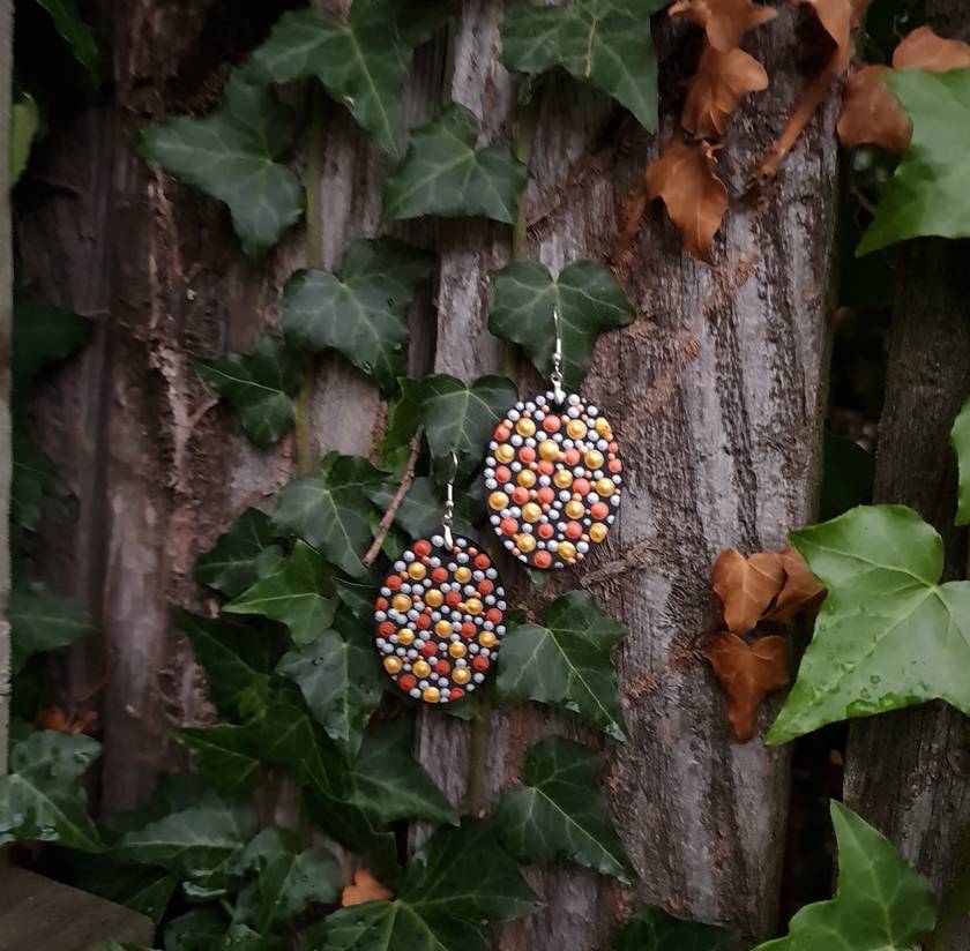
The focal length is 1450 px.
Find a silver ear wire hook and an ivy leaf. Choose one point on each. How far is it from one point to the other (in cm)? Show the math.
Silver ear wire hook: at (450, 502), depth ≈ 33.3 cm
Ivy leaf: at (236, 159), depth ≈ 33.4 cm
Offset across the image ≈ 9.3 cm
Depth offset = 33.4 - 33.3 = 0.1 cm
Straight-line distance = √(offset across the image² + depth offset²) = √(9.3² + 0.1²) = 9.3 cm
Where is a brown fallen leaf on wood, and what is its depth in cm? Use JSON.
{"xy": [689, 192], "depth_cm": 31.2}
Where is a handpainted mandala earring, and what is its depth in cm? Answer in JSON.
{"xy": [552, 476], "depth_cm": 32.4}
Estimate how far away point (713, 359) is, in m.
0.323
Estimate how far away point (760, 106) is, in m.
0.312
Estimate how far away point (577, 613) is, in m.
0.331
